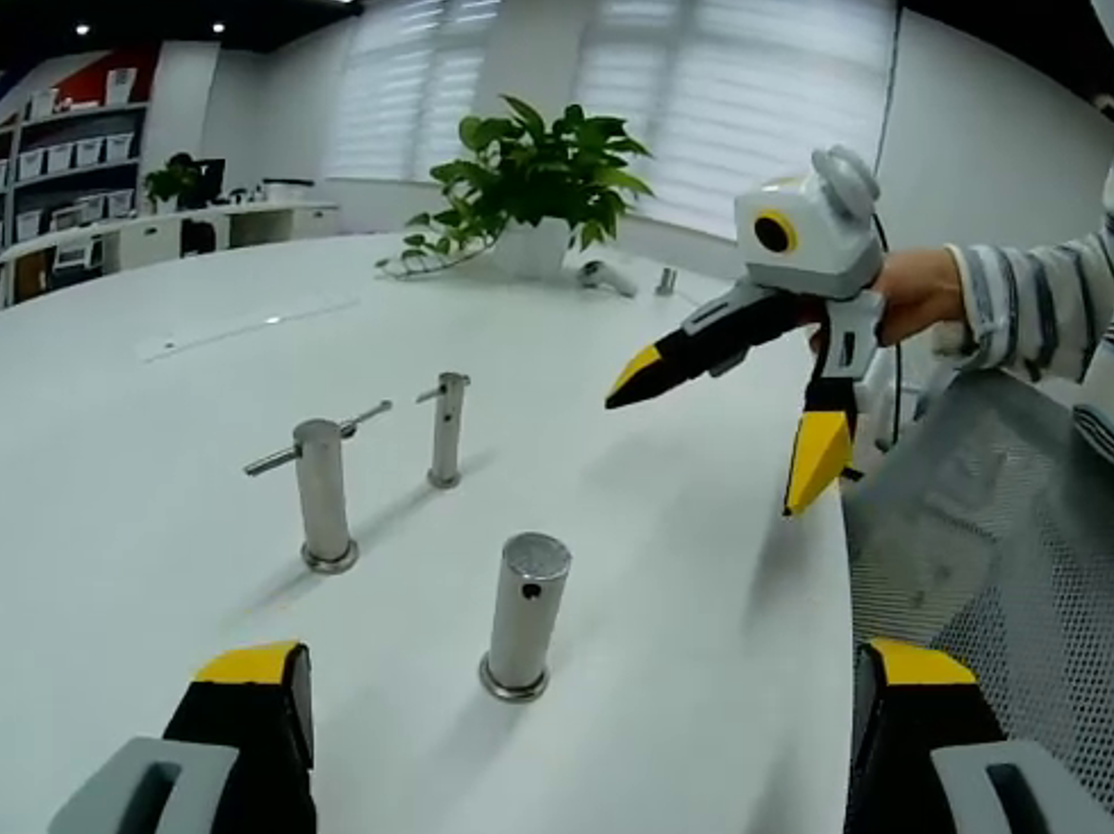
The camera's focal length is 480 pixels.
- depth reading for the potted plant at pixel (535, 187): 0.75 m.
